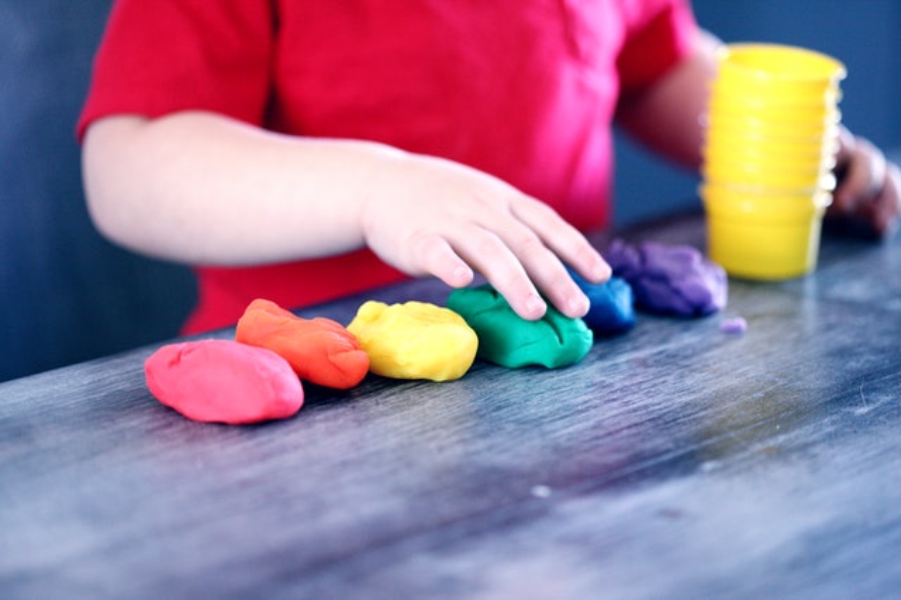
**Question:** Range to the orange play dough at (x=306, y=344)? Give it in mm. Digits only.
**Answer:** 666

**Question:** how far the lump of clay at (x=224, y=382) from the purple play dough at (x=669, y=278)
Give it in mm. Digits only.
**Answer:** 215

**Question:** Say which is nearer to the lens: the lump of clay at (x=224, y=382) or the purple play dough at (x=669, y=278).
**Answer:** lump of clay

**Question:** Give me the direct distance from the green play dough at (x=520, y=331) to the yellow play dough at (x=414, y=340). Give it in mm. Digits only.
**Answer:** 45

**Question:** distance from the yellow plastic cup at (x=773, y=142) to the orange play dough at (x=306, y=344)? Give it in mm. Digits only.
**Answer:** 264

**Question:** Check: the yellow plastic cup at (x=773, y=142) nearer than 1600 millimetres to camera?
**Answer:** Yes.

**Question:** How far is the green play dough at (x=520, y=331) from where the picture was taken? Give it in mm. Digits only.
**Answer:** 692

